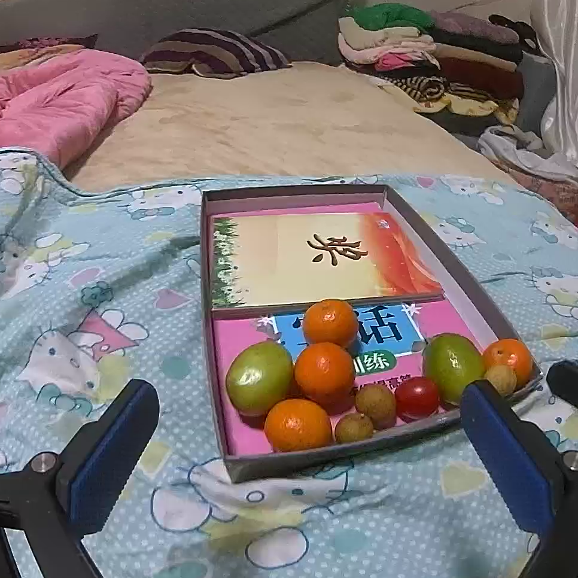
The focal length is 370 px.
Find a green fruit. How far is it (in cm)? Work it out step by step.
Pixel: (261, 372)
Edges: (239, 353), (279, 401)
Span in the image = sqrt((279 - 239)^2 + (401 - 353)^2) = 62 px
True span: about 3.7 cm
Depth = focal length * true span / span in the image = 370 * 3.7 / 62 = 22.1 cm
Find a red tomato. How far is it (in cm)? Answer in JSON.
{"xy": [417, 397], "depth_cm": 21.8}
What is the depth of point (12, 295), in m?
0.260
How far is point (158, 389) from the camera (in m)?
0.223
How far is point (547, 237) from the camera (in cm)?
44.1
